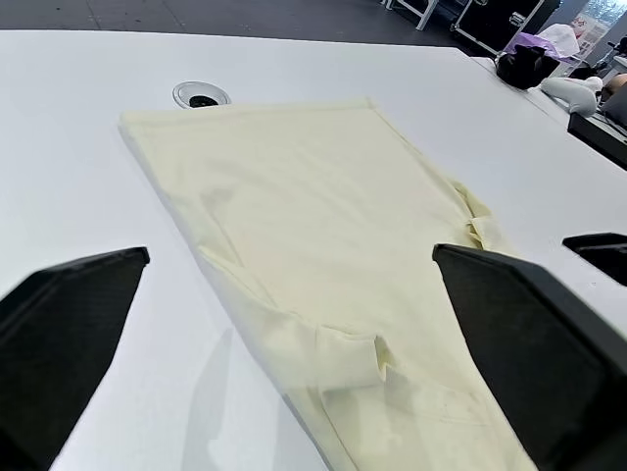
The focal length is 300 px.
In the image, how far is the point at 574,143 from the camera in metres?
0.625

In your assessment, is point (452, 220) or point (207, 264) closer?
point (207, 264)

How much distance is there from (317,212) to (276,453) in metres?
0.186

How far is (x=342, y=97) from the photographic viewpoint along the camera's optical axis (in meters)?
0.423

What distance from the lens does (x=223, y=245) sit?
0.224m

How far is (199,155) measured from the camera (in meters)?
0.273

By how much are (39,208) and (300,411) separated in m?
0.217

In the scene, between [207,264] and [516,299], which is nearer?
[516,299]

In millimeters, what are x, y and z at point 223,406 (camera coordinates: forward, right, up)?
(162, -49, -86)

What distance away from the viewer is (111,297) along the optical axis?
0.080 meters

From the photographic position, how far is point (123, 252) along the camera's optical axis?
9.0 cm

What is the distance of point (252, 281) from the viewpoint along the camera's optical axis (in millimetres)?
213

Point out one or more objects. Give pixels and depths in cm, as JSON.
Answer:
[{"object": "T-shirt", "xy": [323, 226], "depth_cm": 26.7}]

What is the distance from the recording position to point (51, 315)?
0.060 metres

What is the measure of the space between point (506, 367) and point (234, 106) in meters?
0.350

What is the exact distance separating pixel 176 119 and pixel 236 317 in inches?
8.49

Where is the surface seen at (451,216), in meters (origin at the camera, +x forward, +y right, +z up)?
(0.333, 0.154, 0.036)

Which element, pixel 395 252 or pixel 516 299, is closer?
pixel 516 299
